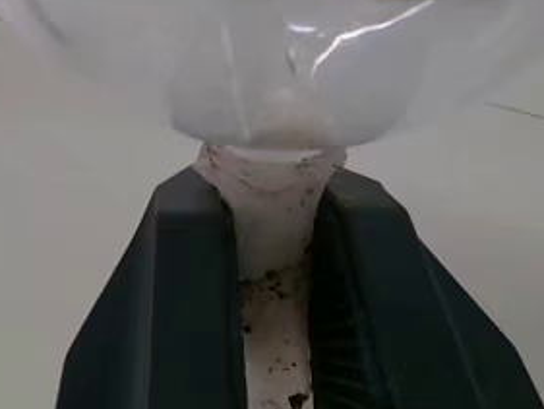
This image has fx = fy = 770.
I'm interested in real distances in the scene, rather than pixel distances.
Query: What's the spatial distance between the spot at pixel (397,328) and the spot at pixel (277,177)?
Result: 1.9 centimeters
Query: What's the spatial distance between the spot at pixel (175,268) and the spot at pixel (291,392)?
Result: 2.9 centimeters
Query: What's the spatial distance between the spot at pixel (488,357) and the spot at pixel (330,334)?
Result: 1.5 centimeters
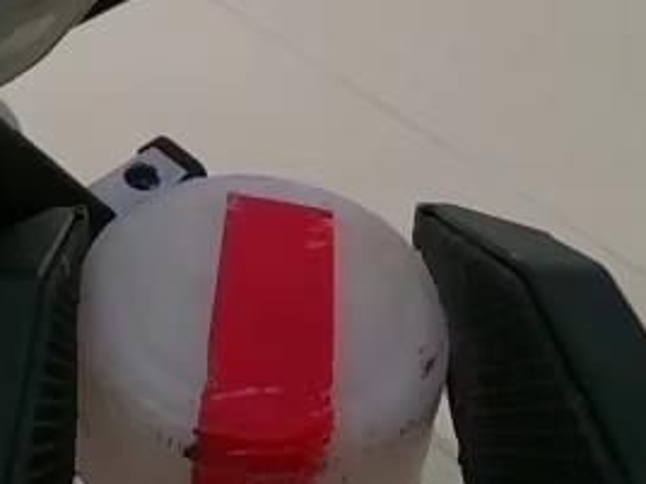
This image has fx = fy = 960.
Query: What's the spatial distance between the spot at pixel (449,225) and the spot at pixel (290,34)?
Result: 33.8 centimeters
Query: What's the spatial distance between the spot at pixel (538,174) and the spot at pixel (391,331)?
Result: 29.3 centimeters
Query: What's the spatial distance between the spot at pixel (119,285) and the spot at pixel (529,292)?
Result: 3.7 centimeters
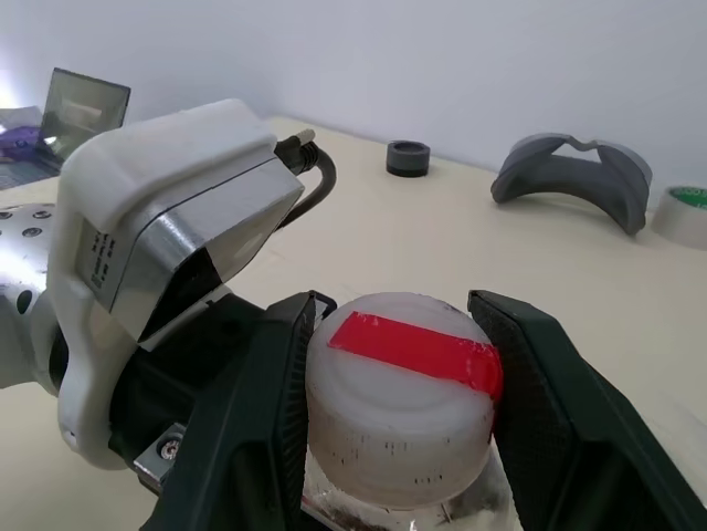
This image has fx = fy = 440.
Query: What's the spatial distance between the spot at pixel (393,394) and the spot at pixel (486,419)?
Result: 1.7 centimeters
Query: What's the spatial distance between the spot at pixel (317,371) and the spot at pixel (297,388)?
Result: 0.8 centimeters
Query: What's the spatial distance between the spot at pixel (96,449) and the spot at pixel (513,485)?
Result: 11.7 centimeters
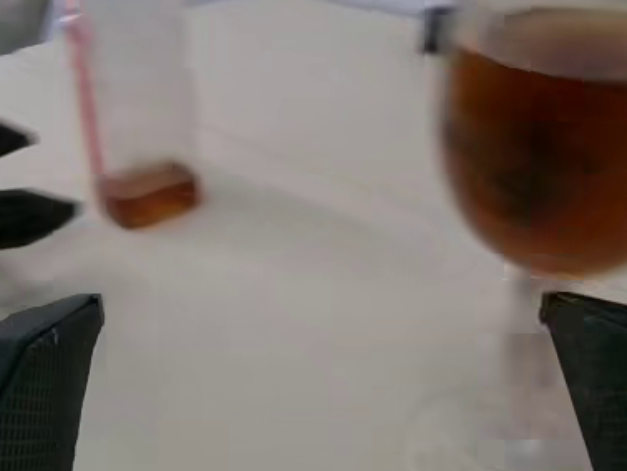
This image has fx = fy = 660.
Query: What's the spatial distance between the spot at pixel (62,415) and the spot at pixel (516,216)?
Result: 11.6 centimeters
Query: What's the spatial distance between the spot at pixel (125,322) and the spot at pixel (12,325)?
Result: 23.6 centimeters
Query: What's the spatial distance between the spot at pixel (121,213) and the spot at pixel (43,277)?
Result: 6.0 centimeters
